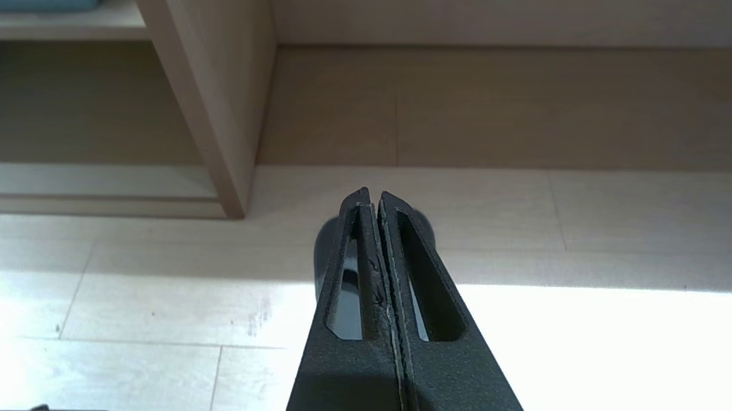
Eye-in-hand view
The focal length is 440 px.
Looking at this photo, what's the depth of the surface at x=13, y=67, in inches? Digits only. 37.8
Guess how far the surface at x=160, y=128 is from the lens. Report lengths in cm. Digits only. 87.4
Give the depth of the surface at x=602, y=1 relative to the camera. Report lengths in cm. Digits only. 103.3
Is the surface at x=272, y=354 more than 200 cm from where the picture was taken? Nope
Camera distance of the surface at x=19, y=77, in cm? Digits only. 94.4
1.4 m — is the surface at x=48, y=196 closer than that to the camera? Yep
